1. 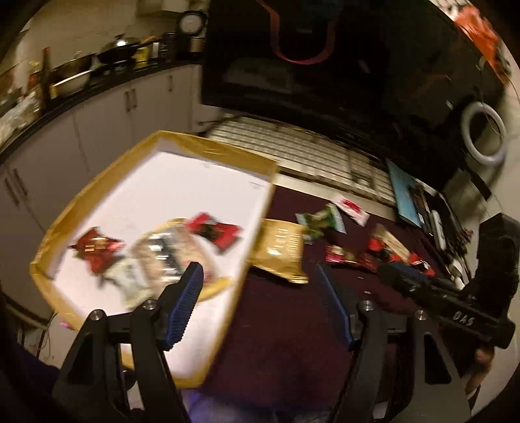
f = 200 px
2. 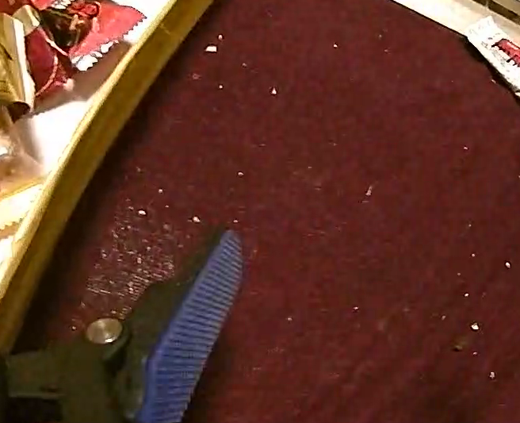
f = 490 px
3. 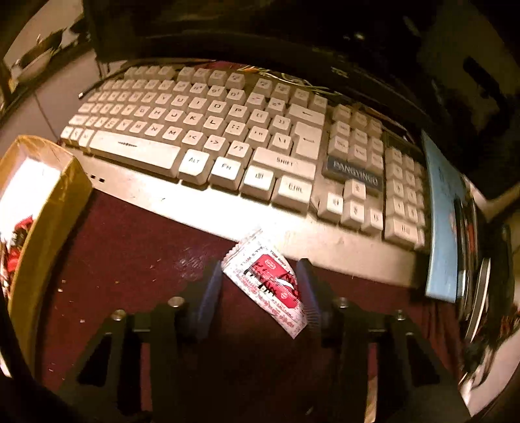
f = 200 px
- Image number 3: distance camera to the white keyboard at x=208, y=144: 5.4 inches
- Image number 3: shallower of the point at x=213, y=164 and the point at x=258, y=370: the point at x=258, y=370
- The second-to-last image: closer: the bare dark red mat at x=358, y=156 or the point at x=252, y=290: the point at x=252, y=290
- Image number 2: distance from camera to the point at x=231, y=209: 7.2 inches
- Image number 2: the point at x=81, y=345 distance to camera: 3.3 inches
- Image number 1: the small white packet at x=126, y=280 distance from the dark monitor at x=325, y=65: 17.9 inches
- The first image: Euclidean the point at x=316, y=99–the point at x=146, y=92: 42.4 inches
